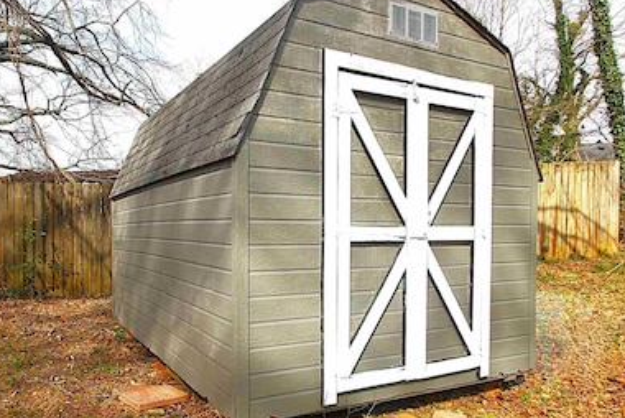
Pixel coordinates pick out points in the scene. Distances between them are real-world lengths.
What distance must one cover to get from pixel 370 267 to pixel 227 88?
65.6 inches

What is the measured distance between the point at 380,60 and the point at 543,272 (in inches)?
271

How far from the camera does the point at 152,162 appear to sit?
16.0 feet

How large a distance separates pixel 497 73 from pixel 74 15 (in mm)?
6638

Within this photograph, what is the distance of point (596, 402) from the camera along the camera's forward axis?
3.93 m

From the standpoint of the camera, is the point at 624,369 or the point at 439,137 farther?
the point at 624,369

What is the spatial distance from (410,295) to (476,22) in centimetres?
213

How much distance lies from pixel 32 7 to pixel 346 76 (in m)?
7.14

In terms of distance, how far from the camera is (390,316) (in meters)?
3.42

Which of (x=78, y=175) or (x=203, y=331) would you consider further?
(x=78, y=175)

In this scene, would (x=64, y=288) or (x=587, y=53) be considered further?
(x=587, y=53)

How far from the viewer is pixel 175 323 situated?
12.8 feet

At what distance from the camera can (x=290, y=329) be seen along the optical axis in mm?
2961

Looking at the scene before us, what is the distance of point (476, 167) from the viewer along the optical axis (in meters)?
3.86

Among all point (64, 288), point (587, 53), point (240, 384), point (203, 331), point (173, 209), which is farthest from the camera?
point (587, 53)

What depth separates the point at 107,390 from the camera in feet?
12.5

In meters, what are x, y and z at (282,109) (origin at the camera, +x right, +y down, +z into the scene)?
(-0.20, -0.60, 3.01)

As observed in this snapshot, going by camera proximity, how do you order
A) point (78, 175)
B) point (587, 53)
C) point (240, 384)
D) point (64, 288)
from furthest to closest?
point (587, 53)
point (78, 175)
point (64, 288)
point (240, 384)

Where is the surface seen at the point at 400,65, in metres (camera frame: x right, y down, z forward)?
(0.59, -0.99, 3.53)

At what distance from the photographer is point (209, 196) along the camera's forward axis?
3229 millimetres

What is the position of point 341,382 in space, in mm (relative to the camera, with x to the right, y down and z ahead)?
(180, 1138, 3126)

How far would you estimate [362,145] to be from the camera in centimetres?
333

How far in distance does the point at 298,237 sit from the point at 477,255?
159cm
